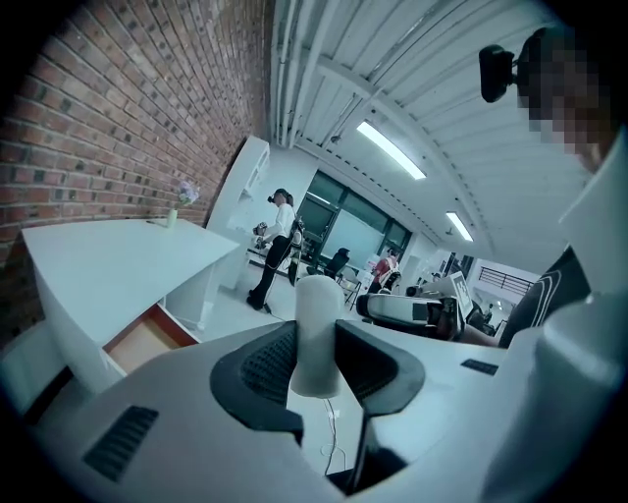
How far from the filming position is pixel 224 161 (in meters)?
1.481

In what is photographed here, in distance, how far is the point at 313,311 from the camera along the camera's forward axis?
0.340 feet

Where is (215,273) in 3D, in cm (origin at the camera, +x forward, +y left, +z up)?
(125.3, 93.5, -22.9)

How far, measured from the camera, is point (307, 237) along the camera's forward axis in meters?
3.863

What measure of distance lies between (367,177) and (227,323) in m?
4.100

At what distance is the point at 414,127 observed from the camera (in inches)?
54.15

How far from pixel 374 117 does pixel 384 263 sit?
8.664 ft

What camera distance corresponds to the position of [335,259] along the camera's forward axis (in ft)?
11.361

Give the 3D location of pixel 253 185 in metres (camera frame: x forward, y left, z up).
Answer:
(2.107, 0.931, 1.002)

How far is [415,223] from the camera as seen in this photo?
413.7 centimetres

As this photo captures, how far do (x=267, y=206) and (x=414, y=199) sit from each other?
3.697 meters

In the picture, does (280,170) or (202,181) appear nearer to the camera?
(202,181)

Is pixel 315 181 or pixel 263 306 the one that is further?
pixel 315 181

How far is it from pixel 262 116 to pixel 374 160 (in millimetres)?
2295

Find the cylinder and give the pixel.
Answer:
[316,333]

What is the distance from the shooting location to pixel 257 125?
5.687 ft

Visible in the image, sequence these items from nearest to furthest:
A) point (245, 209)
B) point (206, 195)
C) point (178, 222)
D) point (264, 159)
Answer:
1. point (178, 222)
2. point (206, 195)
3. point (264, 159)
4. point (245, 209)

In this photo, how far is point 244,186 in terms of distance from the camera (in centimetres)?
172.2
